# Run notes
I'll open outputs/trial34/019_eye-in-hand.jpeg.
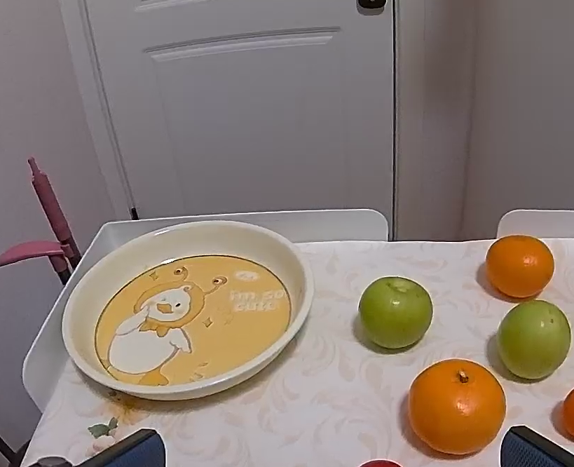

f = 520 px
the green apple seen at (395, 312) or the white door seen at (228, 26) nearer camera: the green apple
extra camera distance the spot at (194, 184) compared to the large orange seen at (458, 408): 1.20m
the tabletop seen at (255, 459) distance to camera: 0.30m
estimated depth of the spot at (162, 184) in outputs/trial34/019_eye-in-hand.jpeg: 1.48m
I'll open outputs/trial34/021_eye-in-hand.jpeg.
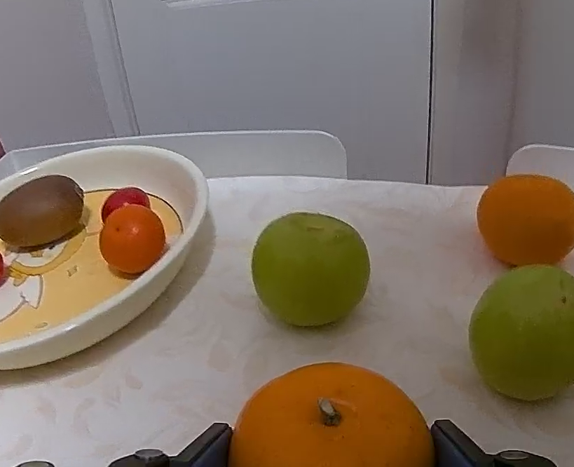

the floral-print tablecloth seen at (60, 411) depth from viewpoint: 0.21m
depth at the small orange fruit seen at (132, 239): 0.26m
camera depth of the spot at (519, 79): 1.02m
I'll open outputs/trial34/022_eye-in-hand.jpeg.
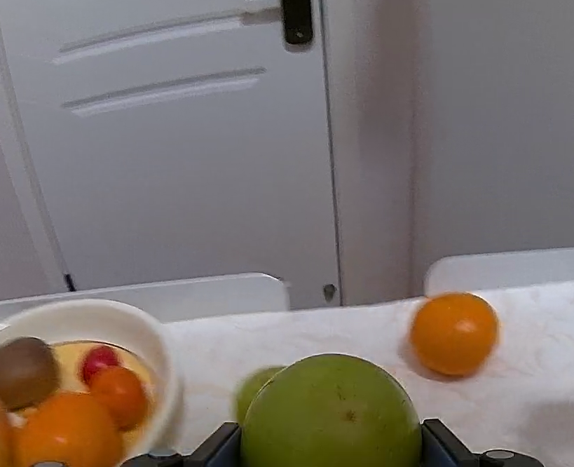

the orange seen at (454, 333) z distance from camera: 0.30m
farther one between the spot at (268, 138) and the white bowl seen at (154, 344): the spot at (268, 138)
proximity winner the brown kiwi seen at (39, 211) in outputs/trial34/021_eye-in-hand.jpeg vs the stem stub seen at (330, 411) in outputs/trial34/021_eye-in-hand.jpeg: the stem stub
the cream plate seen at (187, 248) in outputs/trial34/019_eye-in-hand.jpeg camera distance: 0.48m
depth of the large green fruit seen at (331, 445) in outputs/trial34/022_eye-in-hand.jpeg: 0.11m
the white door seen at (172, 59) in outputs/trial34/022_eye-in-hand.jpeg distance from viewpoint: 1.13m
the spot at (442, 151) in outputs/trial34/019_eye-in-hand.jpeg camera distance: 1.34m
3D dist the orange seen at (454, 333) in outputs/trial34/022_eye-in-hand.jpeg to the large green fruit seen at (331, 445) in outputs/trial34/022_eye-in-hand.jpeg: 0.20m
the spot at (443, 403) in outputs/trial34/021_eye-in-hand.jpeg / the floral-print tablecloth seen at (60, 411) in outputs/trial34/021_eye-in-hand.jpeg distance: 0.17m
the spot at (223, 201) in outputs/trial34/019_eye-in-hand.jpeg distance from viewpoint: 1.49m
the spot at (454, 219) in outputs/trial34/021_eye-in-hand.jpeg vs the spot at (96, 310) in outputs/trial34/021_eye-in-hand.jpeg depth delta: 0.08m
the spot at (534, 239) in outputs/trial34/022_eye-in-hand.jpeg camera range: 0.57m
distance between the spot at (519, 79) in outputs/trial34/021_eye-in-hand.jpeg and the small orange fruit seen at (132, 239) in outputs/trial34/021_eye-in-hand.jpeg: 1.01m
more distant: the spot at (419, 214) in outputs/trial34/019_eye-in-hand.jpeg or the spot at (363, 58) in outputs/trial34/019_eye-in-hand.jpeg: the spot at (419, 214) in outputs/trial34/019_eye-in-hand.jpeg
